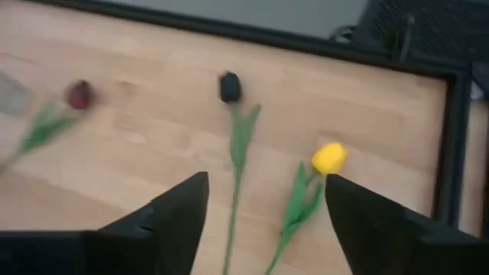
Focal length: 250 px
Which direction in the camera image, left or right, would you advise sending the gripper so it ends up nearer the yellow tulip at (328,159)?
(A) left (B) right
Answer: B
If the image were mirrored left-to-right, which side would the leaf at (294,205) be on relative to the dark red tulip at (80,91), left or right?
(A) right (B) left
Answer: B
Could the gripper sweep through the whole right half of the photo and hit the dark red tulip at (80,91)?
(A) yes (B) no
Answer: B
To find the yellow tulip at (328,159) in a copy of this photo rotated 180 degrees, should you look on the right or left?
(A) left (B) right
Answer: A
